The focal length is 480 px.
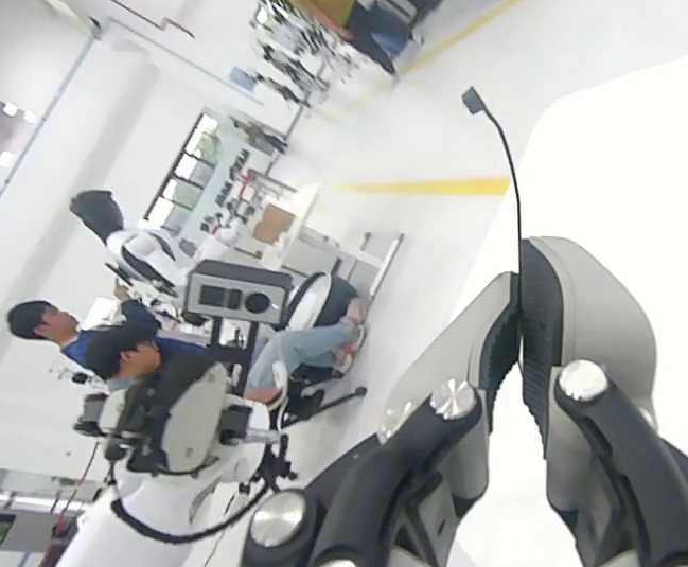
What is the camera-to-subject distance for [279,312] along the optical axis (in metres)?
0.40

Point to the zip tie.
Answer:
(516, 190)

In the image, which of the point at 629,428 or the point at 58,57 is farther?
the point at 58,57

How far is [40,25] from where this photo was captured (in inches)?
268.25

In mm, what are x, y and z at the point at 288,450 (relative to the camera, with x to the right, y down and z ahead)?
(-280, 1030, 3246)

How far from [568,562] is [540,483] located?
0.237 feet

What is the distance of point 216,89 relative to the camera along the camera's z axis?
703.8cm

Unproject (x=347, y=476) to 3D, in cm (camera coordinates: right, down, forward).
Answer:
(0.1, 2.9, 7.6)

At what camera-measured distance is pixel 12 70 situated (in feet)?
22.36

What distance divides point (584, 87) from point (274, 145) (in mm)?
5658

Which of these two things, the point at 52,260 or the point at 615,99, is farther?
the point at 52,260

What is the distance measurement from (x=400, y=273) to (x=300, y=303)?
2.291 ft

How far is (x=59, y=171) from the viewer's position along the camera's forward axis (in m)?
6.85

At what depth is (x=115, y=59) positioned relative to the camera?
22.521 ft

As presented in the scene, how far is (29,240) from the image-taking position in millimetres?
6819

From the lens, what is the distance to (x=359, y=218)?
13.485 feet

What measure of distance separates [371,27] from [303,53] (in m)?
1.47

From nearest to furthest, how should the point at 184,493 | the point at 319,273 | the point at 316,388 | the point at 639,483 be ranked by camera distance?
the point at 639,483 → the point at 184,493 → the point at 316,388 → the point at 319,273
